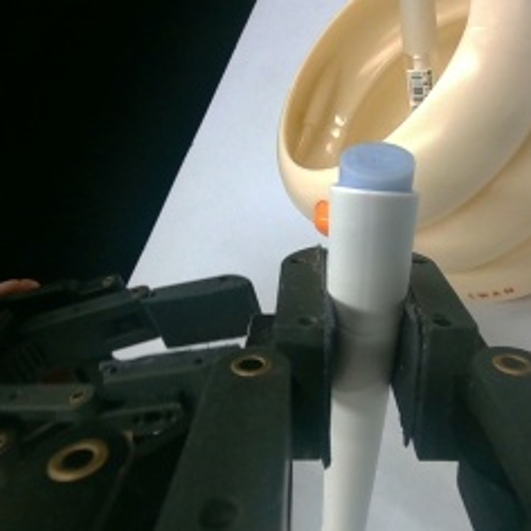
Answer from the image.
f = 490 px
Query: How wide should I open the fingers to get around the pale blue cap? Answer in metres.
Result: 0.012 metres
